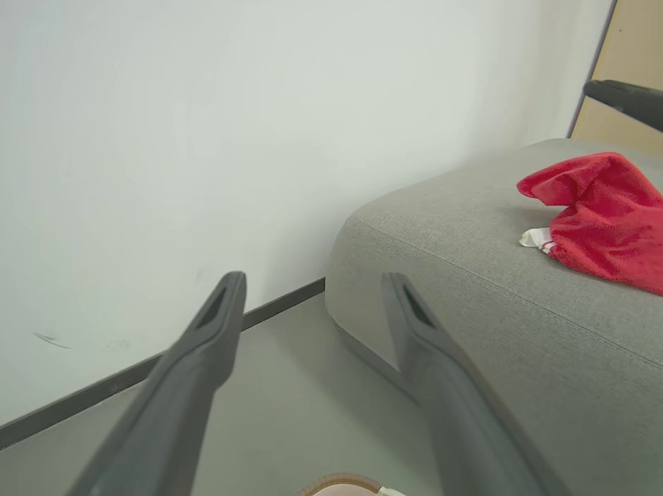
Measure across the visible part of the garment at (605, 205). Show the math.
Actual size: about 15.5 cm
Edges: (586, 273), (620, 154)
Size in pixels = sqrt((620 - 586)^2 + (273 - 154)^2) = 124 px
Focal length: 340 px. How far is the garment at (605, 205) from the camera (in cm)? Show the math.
Depth = focal length * actual size / size in pixels = 340 * 15.5 / 124 = 42.5 cm
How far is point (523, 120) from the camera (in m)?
1.352
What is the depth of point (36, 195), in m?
0.495
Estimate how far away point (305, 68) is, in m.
0.675
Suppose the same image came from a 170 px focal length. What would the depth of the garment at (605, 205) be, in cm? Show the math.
Depth = focal length * actual size / size in pixels = 170 * 15.5 / 124 = 21.2 cm
